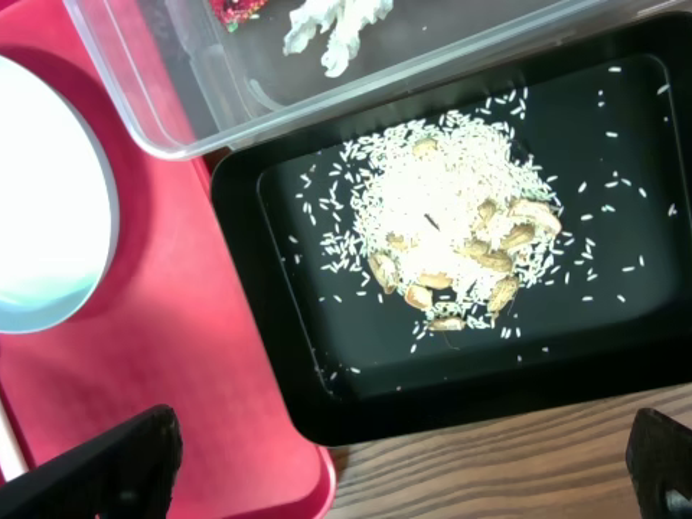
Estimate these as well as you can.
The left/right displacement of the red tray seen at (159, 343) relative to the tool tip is 17 cm left.
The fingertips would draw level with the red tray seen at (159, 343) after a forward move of 20 cm.
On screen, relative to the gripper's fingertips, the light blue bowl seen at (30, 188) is higher.
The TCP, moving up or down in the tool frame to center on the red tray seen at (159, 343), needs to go 12 cm down.
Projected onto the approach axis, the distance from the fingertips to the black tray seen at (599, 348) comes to 17 cm.
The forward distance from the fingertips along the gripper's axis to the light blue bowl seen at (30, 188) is 23 cm.
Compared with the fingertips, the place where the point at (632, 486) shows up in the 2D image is lower.
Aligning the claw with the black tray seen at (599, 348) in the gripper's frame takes 12 cm right and 10 cm down.
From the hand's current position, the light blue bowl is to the left.
